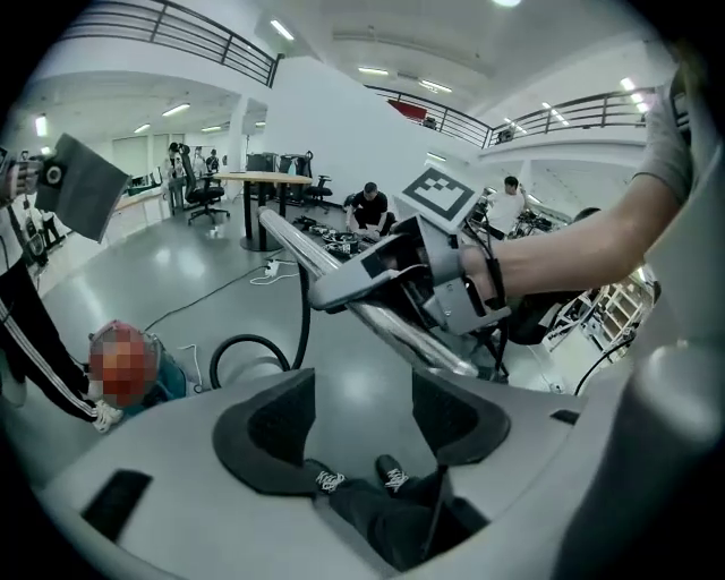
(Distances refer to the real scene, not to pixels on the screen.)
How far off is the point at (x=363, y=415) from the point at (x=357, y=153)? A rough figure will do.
426 centimeters

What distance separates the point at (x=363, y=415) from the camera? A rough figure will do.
72 centimeters

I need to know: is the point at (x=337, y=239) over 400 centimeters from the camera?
no

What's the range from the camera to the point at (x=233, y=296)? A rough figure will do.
108 centimeters

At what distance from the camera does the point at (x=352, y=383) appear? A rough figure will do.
85 centimeters

